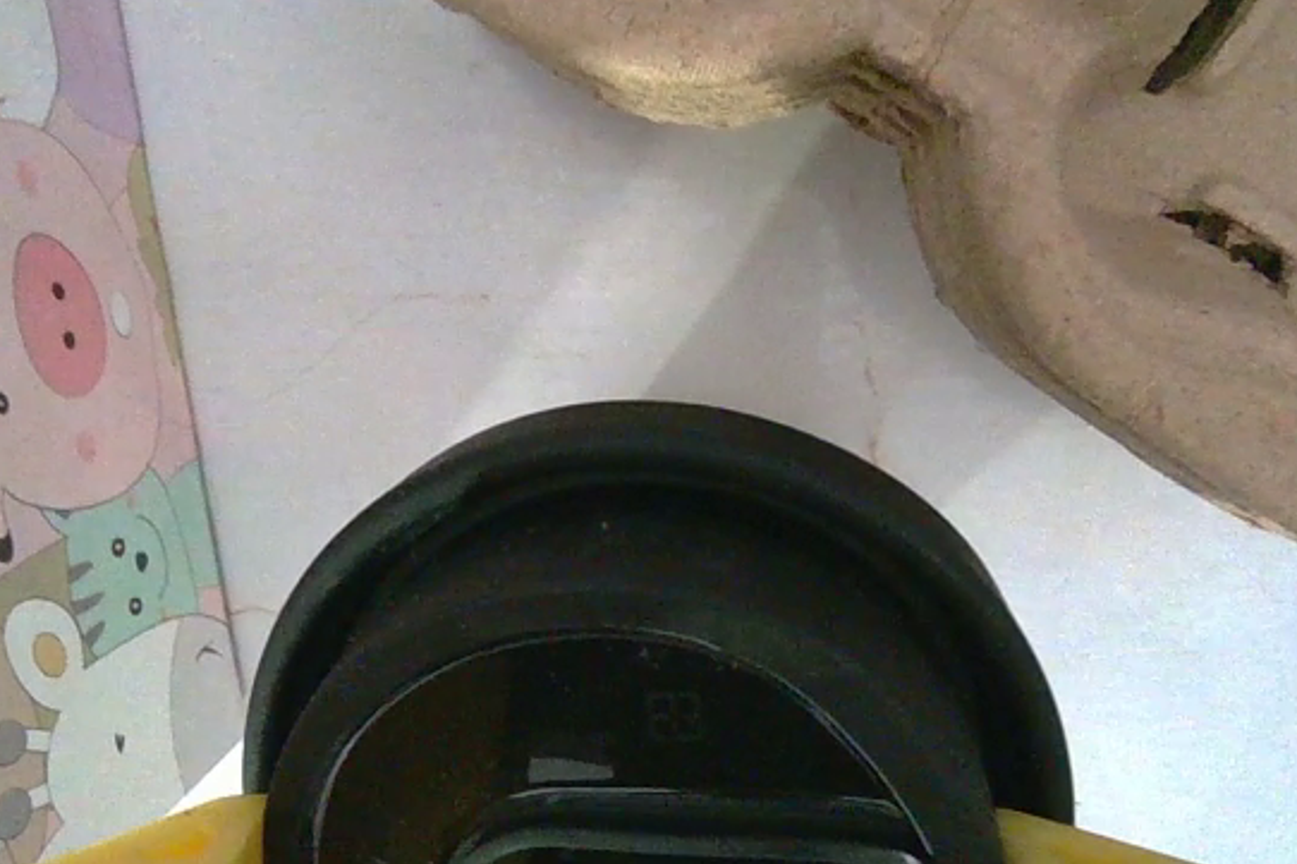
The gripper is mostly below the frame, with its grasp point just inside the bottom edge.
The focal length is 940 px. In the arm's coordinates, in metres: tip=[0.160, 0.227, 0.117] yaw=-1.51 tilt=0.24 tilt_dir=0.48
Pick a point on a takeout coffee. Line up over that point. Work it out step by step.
Takeout coffee: at (649, 664)
Where the gripper would land: (633, 855)
Offset right in the picture ≈ 0.003 m
Offset up in the picture ≈ 0.025 m
Picture right, in the arm's axes = (cos(yaw), sin(yaw)) = (cos(-1.51), sin(-1.51)) = (0.061, -0.998)
Picture up, in the arm's axes = (-sin(yaw), cos(yaw)) = (0.998, 0.061)
Move = offset right × picture right + offset up × picture up = 0.003 × (0.061, -0.998) + 0.025 × (0.998, 0.061) = (0.025, -0.001) m
Goal = tip + move = (0.160, 0.227) + (0.025, -0.001) = (0.185, 0.226) m
Distance to move = √(0.025² + (-0.001)²) = 0.025 m
Lined up already (within 0.02 m)? 0.025 ≥ 0.02, so no
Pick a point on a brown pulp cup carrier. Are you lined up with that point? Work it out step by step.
Brown pulp cup carrier: at (1104, 185)
Where the gripper would land: (633, 855)
Offset right in the picture ≈ 0.061 m
Offset up in the picture ≈ 0.069 m
Picture right, in the arm's axes = (cos(yaw), sin(yaw)) = (cos(-1.51), sin(-1.51)) = (0.061, -0.998)
Picture up, in the arm's axes = (-sin(yaw), cos(yaw)) = (0.998, 0.061)
Move = offset right × picture right + offset up × picture up = 0.061 × (0.061, -0.998) + 0.069 × (0.998, 0.061) = (0.073, -0.057) m
Goal = tip + move = (0.160, 0.227) + (0.073, -0.057) = (0.233, 0.170) m
Distance to move = √(0.073² + (-0.057)²) = 0.093 m
Lined up (within 0.02 m)? 0.093 ≥ 0.02, so no
